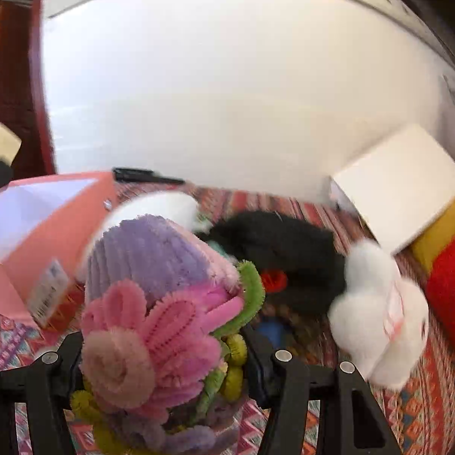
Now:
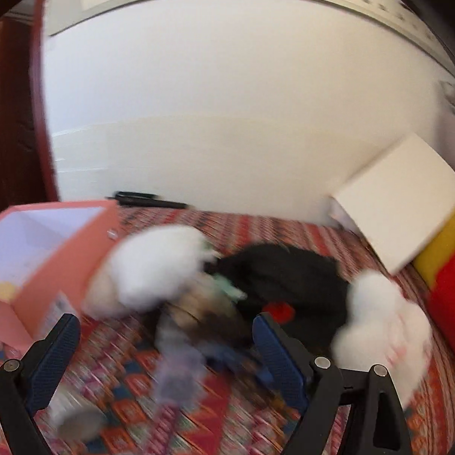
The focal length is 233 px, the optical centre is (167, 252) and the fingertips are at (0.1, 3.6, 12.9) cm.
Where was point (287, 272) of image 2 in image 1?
[280, 238]
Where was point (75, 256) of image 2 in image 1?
[70, 222]
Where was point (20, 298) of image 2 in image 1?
[13, 261]
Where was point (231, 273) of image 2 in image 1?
[224, 239]
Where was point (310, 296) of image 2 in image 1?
[304, 263]
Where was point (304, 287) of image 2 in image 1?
[298, 254]
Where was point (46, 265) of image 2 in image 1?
[40, 229]
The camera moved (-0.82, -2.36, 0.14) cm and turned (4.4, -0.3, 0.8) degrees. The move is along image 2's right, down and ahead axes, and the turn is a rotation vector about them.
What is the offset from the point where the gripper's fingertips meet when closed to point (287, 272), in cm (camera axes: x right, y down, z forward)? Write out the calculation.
Match in image 1: (280, 238)
Lens distortion: too large to triangulate
Estimated depth ≈ 27.1 cm
Right of the camera ≈ 15.6 cm
Down from the camera ≈ 2.5 cm
From the fingertips = (right, down, depth) - fingertips = (15.6, 2.5, 27.1) - (0.1, 3.6, 12.9) = (15.5, -1.1, 14.2) cm
Would the fingertips close on that exact spot? no
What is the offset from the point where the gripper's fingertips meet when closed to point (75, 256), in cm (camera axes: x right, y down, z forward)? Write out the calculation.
Match in image 1: (70, 222)
Lens distortion: too large to triangulate
Estimated depth ≈ 34.0 cm
Right of the camera ≈ -14.1 cm
Down from the camera ≈ 0.5 cm
From the fingertips = (right, down, depth) - fingertips = (-14.1, 0.5, 34.0) - (0.1, 3.6, 12.9) = (-14.2, -3.1, 21.1) cm
Would the fingertips close on that exact spot? no
